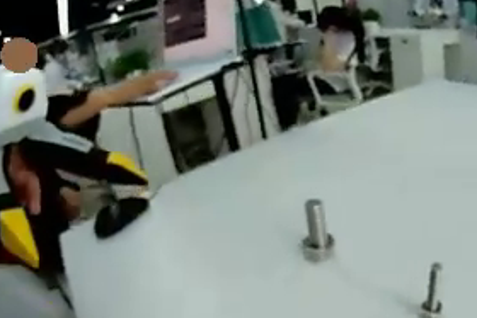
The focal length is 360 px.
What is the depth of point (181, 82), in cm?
71.0
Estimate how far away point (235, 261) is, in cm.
41.1
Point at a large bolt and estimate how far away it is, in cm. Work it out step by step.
Position in the image: (317, 244)
Edges: (317, 199), (317, 261)
Size in the image = 261 - 199 = 62 px
Actual size ≈ 6.7 cm
Depth = focal length · actual size / size in the image = 360 · 6.7 / 62 = 38.9 cm
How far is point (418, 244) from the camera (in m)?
0.381
